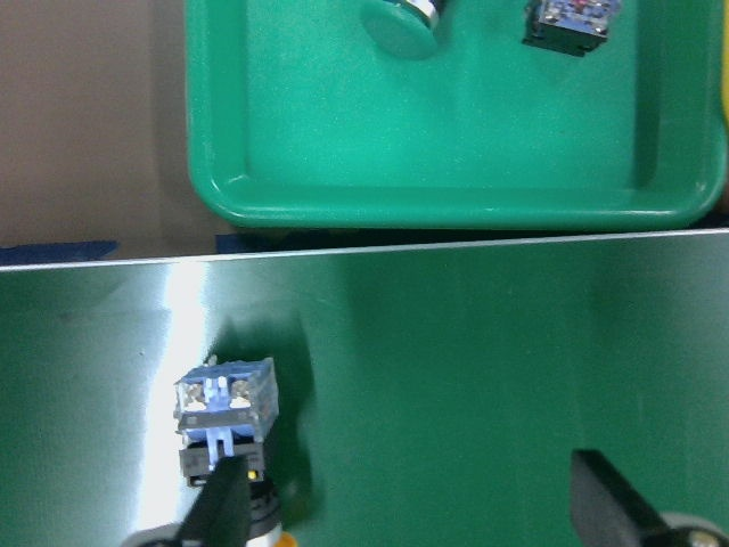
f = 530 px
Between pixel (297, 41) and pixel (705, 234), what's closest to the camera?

pixel (705, 234)

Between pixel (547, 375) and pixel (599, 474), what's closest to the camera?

pixel (599, 474)

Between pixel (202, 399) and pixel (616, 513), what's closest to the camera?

pixel (616, 513)

